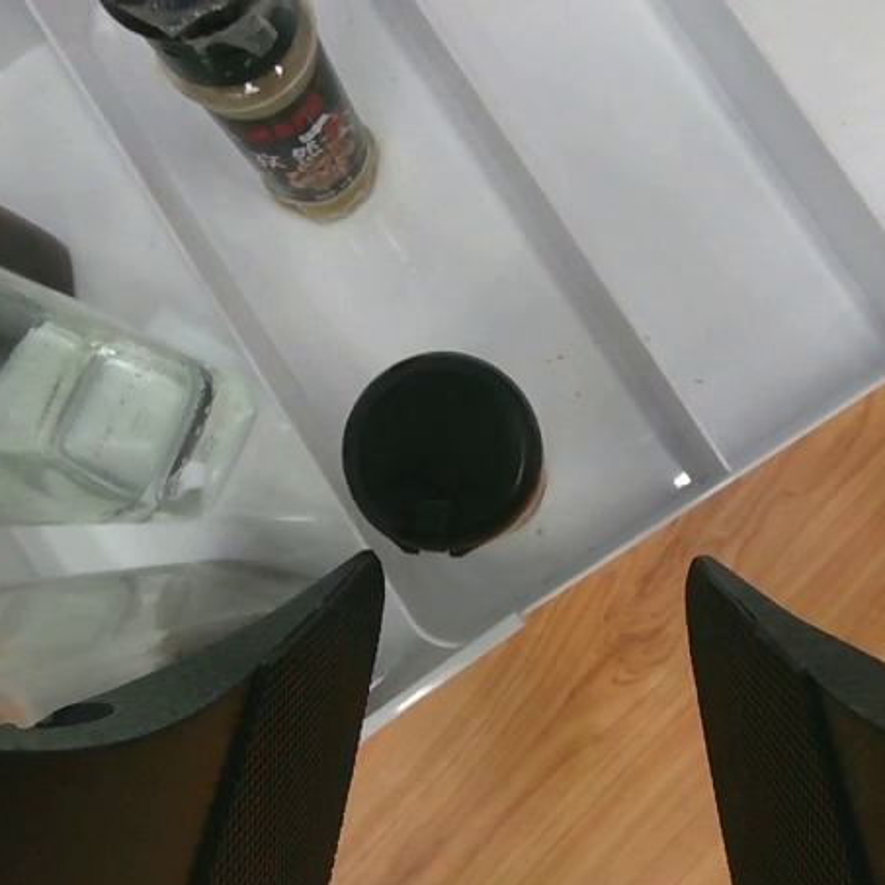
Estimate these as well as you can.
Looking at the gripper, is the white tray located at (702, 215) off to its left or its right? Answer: Right.
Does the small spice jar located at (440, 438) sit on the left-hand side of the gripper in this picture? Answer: Yes.
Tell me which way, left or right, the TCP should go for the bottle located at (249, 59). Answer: Left.
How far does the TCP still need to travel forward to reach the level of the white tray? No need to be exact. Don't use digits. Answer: Six inches.
